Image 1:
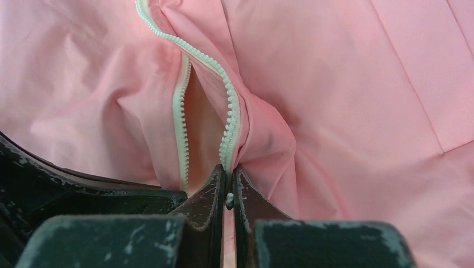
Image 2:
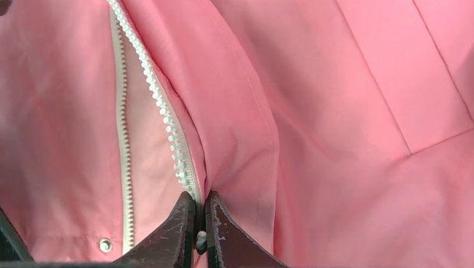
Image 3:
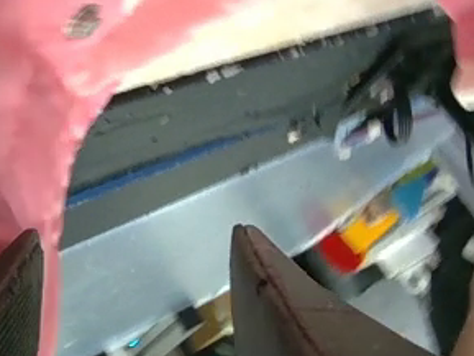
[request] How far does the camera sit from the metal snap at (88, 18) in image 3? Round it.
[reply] It's roughly 17 cm from the lens.
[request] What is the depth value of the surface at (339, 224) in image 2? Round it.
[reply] Roughly 18 cm.
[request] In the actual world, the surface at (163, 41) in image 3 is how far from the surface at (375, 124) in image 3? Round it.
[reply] Somewhere around 29 cm.
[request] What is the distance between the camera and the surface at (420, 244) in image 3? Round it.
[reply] Maybe 148 cm.
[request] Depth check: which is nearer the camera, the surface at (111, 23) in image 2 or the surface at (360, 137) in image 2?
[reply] It's the surface at (360, 137) in image 2.
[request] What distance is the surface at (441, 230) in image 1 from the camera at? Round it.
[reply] Its depth is about 15 cm.
